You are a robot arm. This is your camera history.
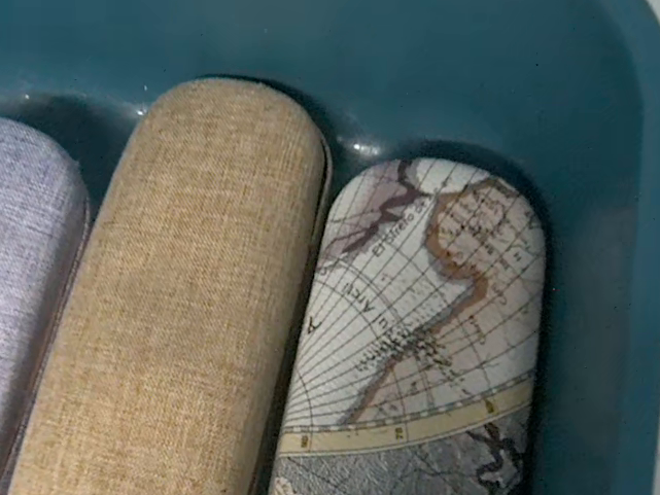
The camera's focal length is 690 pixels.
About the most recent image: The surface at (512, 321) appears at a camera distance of 7 inches.
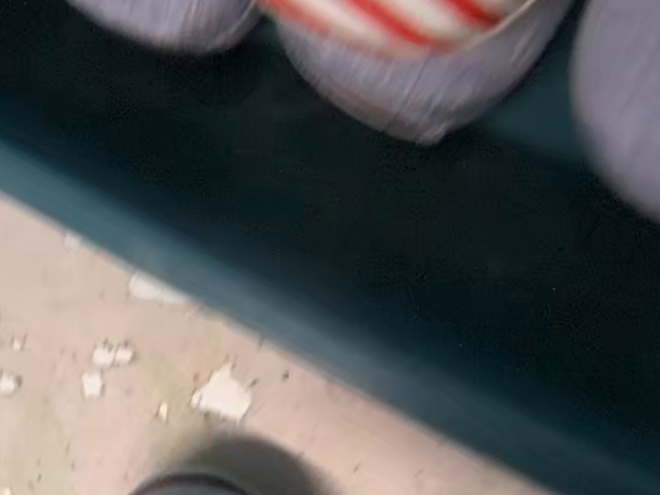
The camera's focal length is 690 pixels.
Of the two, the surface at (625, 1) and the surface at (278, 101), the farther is the surface at (278, 101).
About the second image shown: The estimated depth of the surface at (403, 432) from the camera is 7 inches.
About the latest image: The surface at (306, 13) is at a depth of 5 inches.
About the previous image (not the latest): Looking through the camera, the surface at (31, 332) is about 7 inches away.
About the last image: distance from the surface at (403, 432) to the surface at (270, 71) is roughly 4 inches
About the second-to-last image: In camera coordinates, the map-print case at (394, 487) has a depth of 7 inches.
